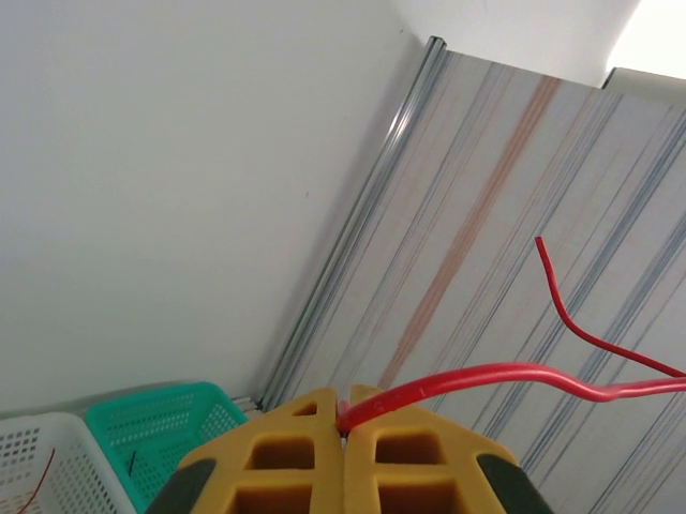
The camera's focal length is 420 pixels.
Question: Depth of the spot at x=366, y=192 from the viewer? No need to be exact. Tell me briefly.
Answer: Depth: 95 cm.

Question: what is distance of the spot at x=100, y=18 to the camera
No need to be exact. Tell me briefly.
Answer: It's 52 cm away.

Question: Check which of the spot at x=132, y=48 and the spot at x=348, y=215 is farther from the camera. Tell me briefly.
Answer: The farther one is the spot at x=348, y=215.

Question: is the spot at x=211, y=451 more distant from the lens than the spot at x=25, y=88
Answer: No

